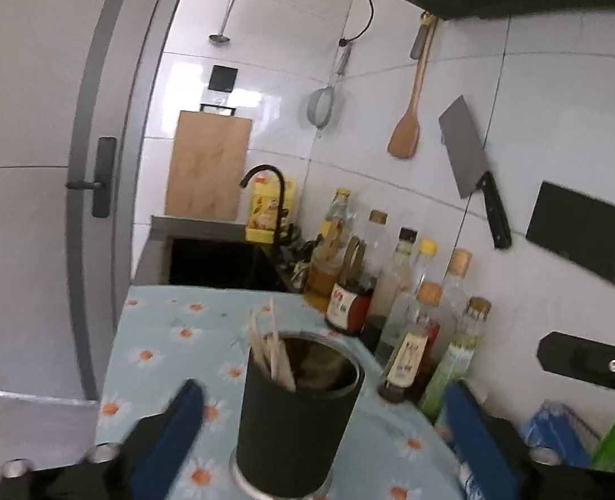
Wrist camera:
black utensil holder pixel:
<295, 426>
camera range to the sink:
1178 millimetres
cleaver position in the image:
<472, 165>
